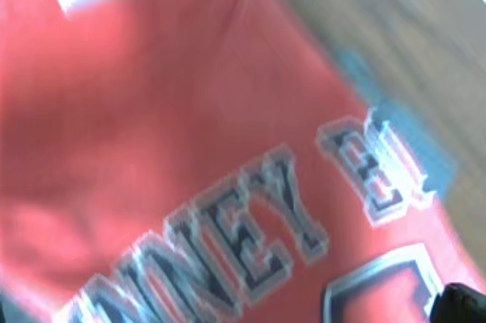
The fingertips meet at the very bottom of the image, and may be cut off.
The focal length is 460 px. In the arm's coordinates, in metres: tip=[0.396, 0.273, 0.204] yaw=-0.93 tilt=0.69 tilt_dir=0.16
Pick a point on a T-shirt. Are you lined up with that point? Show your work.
T-shirt: at (224, 260)
Spot straight below the gripper: (100, 243)
Gap right in the image ≈ 0.033 m
Gap up in the image ≈ 0.001 m
Image right, in the arm's axes = (cos(yaw), sin(yaw)) = (cos(-0.93), sin(-0.93)) = (0.598, -0.802)
Image up, in the arm's axes = (-sin(yaw), cos(yaw)) = (0.802, 0.598)
Move = gap right · image right + gap up · image up = 0.033 · (0.598, -0.802) + 0.001 · (0.802, 0.598) = (0.021, -0.026) m
Target = tip + move = (0.396, 0.273) + (0.021, -0.026) = (0.417, 0.247) m
Distance to move = √(0.021² + (-0.026)²) = 0.033 m
Lined up (within 0.02 m)? 0.033 ≥ 0.02, so no
